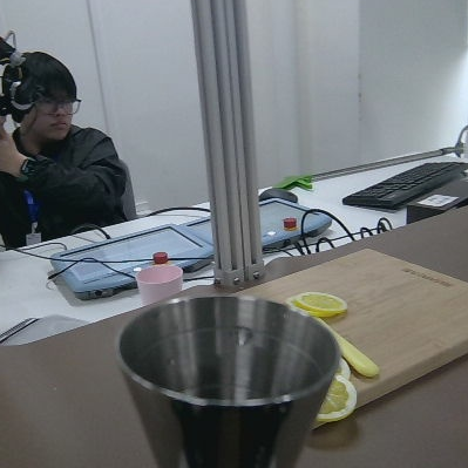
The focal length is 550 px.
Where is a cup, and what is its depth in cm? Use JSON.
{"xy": [229, 374], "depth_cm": 13.0}
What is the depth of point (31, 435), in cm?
49.2
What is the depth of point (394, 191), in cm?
137.0
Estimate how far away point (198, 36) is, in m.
0.657
